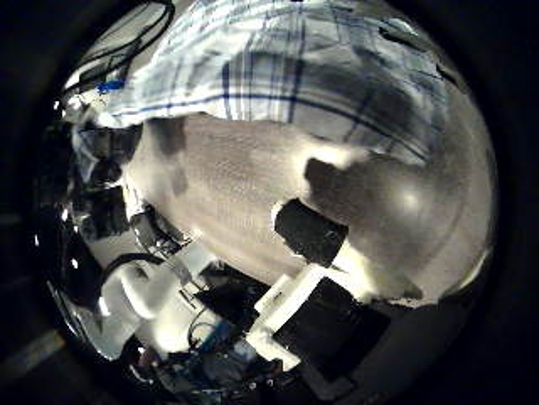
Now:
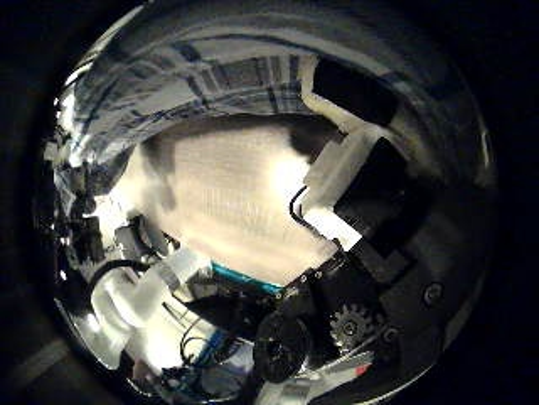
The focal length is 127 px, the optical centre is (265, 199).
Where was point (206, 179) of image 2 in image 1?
[215, 185]
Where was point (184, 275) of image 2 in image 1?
[195, 270]
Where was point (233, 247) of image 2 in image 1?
[244, 253]
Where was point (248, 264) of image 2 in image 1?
[258, 270]
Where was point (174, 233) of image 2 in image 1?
[185, 231]
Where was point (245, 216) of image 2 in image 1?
[256, 228]
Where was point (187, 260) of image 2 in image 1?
[199, 255]
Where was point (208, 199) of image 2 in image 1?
[217, 206]
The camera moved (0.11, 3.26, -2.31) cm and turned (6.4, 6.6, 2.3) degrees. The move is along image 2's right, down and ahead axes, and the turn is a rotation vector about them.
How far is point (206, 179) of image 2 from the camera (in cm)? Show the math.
Same point in image 1: (215, 185)
Lens distortion: small
Without the rotation = (215, 185) rotated by (-6.4, -6.6, -2.3) degrees = (197, 201)
Shift in y = 201 - 179 = 22 px
Pixels from centre = 201 - 199 = 2 px
Depth = (focal length * move down - pixels from centre * move ahead) / shift = (127 * 3.26 - 2 * (-2.31)) / 22 = (414.02 - (-4.62)) / 22 = 418.64 / 22 = 19.0 cm
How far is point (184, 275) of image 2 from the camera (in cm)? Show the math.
Same point in image 1: (195, 270)
Lens distortion: too large to triangulate
Estimated depth ~ 30.4 cm
